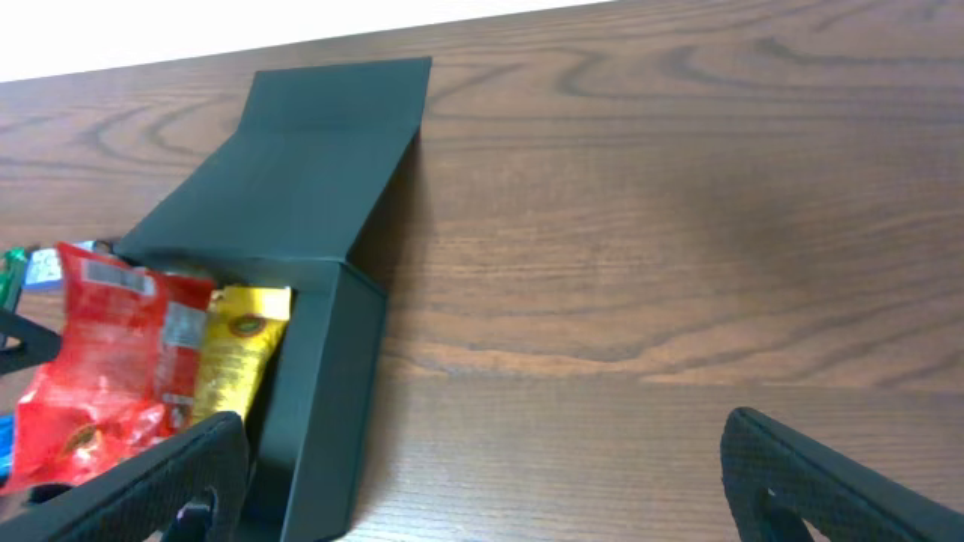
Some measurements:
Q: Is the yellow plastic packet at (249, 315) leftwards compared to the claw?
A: Yes.
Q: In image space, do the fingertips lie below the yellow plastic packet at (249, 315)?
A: Yes.
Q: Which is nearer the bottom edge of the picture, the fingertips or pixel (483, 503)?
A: Pixel (483, 503).
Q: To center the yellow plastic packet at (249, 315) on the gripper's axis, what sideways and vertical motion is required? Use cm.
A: 18.9 left; 13.0 down
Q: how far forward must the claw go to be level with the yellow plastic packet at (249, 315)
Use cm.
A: 27.5
